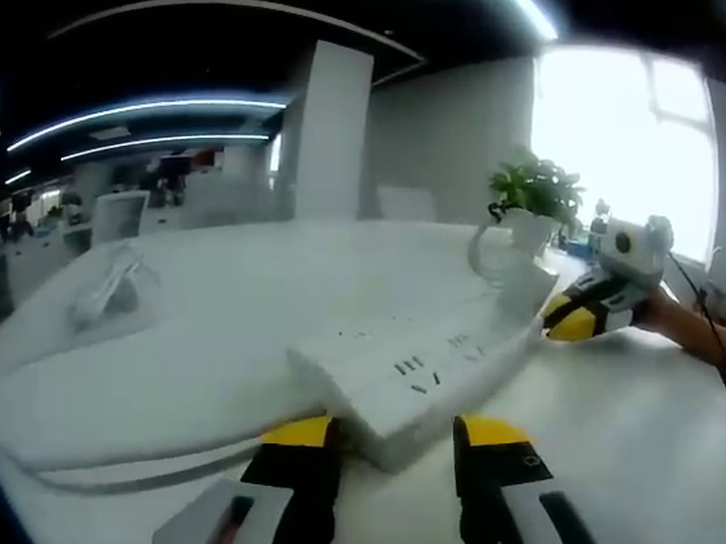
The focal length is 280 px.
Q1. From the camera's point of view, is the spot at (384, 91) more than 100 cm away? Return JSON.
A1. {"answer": true}

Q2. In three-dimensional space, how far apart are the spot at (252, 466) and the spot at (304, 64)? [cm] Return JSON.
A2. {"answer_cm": 319.2}

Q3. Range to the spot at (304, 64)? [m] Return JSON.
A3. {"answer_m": 2.278}

